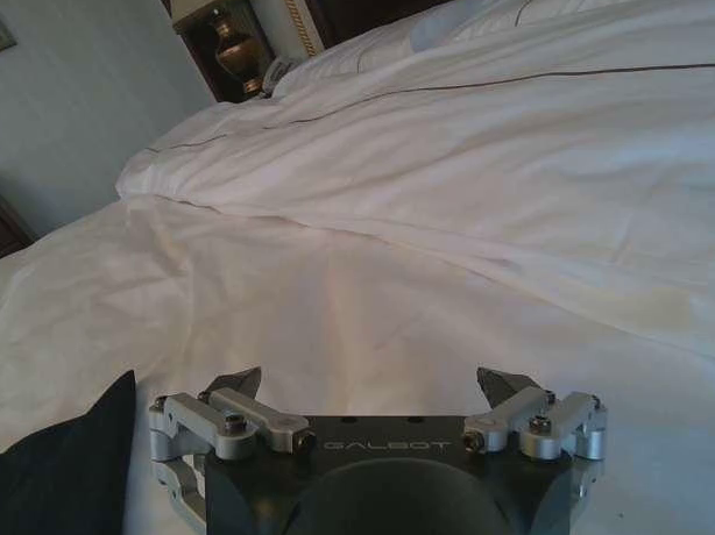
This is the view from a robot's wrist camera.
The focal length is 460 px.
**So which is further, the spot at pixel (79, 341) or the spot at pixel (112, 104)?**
The spot at pixel (112, 104)

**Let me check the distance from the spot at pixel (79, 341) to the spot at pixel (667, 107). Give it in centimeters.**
62 cm

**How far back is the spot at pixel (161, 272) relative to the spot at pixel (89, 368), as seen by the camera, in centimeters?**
14 cm

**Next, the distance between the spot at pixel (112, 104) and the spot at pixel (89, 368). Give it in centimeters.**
315 cm

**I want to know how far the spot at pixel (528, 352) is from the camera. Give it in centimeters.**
26 cm

